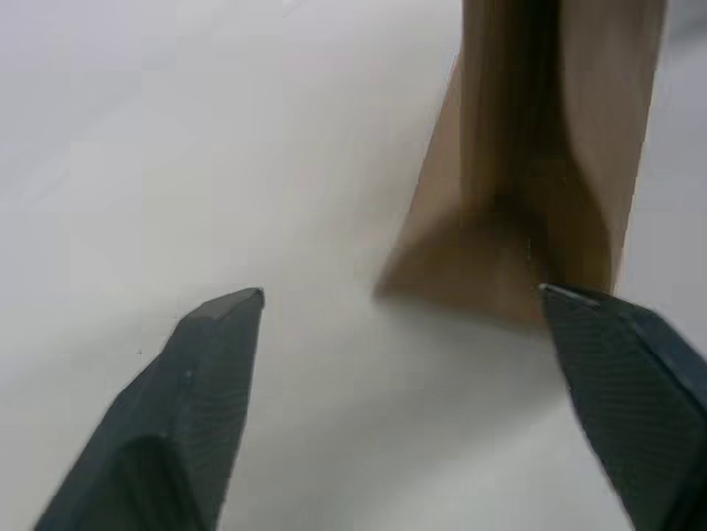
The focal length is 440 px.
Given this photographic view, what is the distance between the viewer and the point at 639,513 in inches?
2.61

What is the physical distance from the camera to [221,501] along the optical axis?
70 millimetres

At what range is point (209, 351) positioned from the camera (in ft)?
0.223

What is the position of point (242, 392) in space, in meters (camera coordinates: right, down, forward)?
(-0.019, 0.023, 0.080)

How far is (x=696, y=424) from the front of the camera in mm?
57

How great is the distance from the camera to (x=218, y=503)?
69 mm

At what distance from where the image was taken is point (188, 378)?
6.2 centimetres

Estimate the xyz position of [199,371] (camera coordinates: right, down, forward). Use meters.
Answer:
(-0.022, 0.015, 0.064)

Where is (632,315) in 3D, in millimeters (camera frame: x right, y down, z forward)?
(48, 8, 72)

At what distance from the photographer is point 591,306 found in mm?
80

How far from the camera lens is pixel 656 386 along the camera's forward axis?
0.062 m

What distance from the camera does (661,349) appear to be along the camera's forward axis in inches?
2.53
